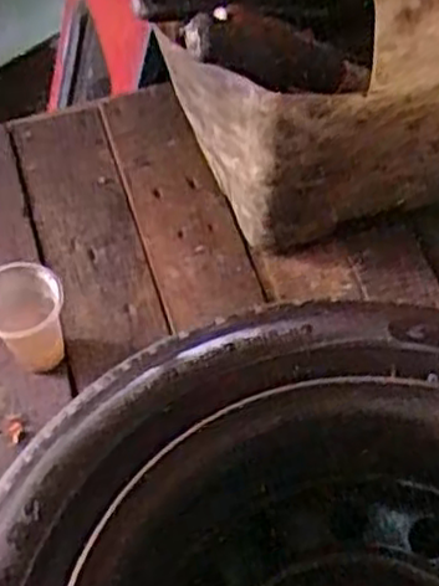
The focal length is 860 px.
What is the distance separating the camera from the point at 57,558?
19.54 inches

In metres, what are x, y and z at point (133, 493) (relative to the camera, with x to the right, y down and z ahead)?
(-0.053, 0.124, 0.523)

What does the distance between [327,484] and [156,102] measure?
497 millimetres

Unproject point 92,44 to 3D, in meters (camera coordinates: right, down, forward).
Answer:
(-0.194, -0.379, 1.350)

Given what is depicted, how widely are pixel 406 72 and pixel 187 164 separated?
26.7 centimetres

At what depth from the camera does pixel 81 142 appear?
3.049ft

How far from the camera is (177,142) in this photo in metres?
0.88

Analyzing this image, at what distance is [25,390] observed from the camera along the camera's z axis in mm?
748

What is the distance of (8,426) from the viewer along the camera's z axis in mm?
729

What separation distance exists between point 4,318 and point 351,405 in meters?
0.32

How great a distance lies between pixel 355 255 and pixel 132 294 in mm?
217

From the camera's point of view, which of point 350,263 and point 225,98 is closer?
point 225,98

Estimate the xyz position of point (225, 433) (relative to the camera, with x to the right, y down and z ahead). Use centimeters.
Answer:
(0.4, 9.2, 55.4)

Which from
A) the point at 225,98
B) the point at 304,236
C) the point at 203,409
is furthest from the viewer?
the point at 304,236

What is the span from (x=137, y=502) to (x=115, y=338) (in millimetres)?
286

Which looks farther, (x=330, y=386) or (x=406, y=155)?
(x=406, y=155)

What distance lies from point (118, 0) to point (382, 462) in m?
0.91

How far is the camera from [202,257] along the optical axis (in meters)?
0.84

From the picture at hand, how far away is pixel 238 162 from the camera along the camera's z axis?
0.76 m

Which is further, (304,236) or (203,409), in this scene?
(304,236)

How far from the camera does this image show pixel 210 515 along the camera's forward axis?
57.0 cm

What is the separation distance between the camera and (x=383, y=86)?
26.51 inches

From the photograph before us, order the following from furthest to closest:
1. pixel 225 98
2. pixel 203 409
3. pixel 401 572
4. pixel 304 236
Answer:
1. pixel 304 236
2. pixel 225 98
3. pixel 401 572
4. pixel 203 409
